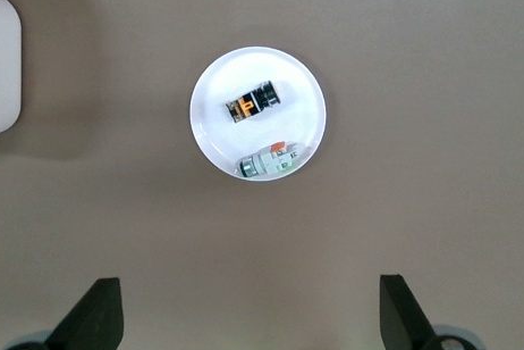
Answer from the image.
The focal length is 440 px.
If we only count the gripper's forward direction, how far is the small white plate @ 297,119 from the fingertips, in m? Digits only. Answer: 0.440
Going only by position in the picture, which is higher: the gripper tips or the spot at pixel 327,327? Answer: the gripper tips
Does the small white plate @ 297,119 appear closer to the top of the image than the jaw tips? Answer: yes
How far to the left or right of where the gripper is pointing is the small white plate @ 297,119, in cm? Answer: right: 4.0
